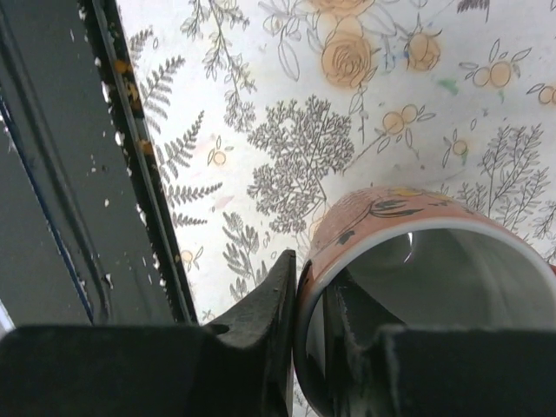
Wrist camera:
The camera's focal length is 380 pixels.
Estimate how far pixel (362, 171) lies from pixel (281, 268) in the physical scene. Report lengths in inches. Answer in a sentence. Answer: In the real scene, pixel (281, 268) and pixel (362, 171) are separated by 4.7 inches, point to point.
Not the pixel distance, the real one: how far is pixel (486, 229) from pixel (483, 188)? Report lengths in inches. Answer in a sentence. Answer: Taking depth into account, pixel (486, 229) and pixel (483, 188) are 5.1 inches apart.
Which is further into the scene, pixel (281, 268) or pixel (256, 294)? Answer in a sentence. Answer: Between pixel (281, 268) and pixel (256, 294), the greater distance from the camera belongs to pixel (281, 268).
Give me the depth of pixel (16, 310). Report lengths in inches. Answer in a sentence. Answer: Pixel (16, 310) has a depth from the camera of 11.2 inches.
